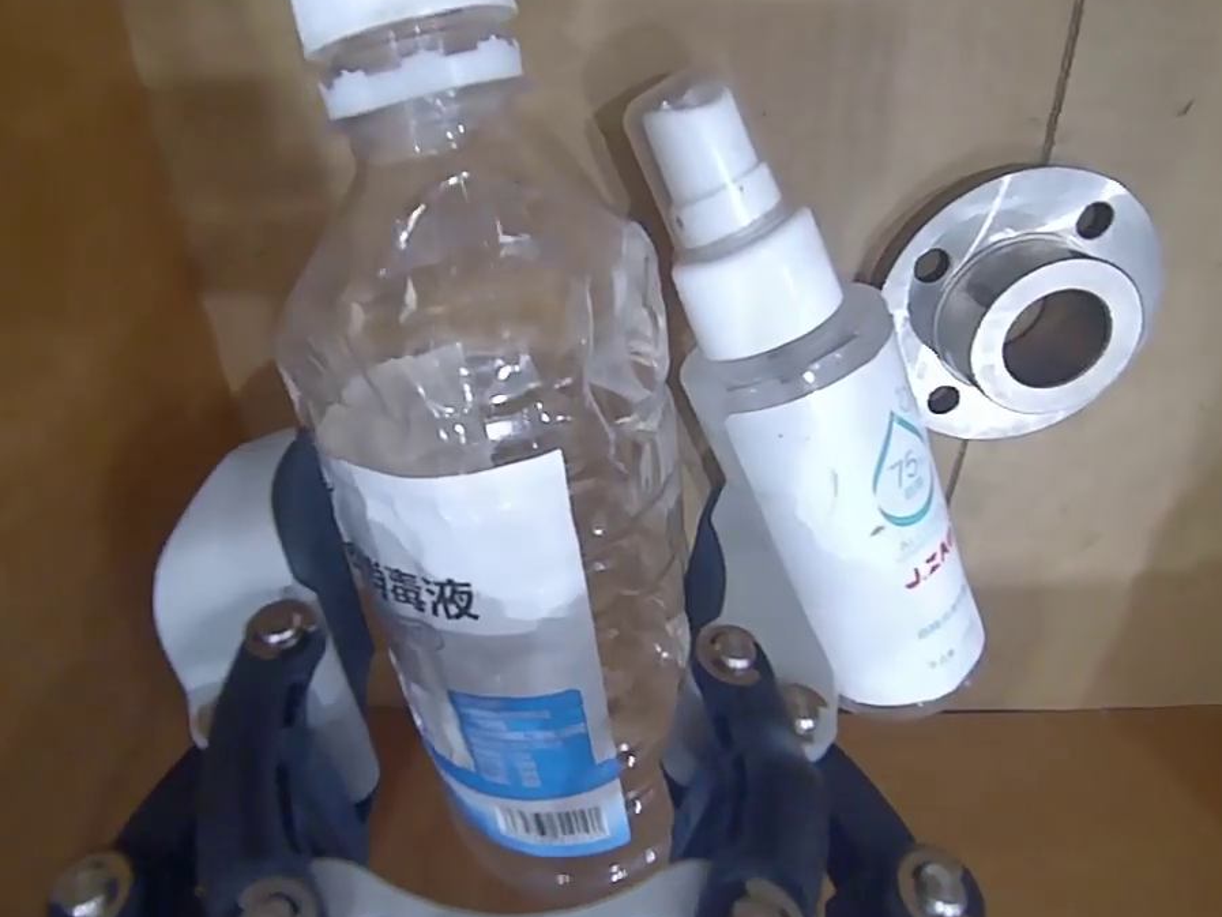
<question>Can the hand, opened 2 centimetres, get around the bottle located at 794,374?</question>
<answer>Nope</answer>
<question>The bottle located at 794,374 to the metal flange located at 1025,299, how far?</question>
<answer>5.0 centimetres</answer>
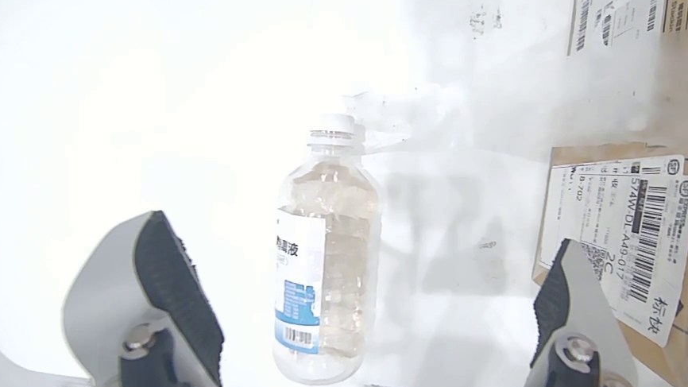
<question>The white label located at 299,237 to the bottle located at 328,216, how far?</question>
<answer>2.2 centimetres</answer>
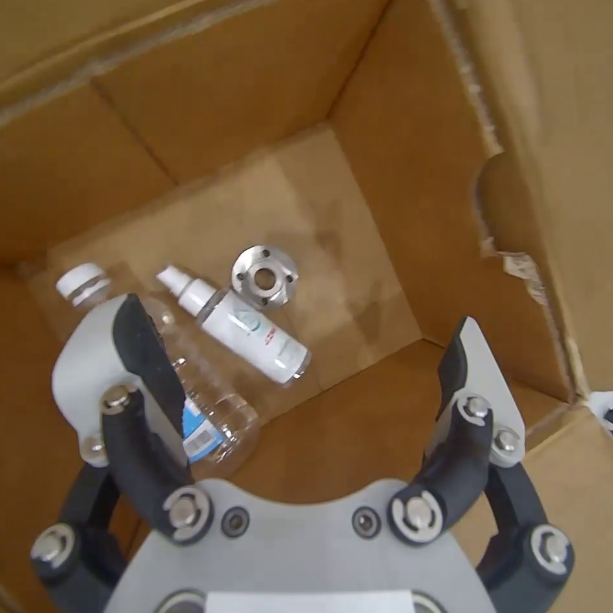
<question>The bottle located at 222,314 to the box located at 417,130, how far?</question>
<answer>18.1 centimetres</answer>
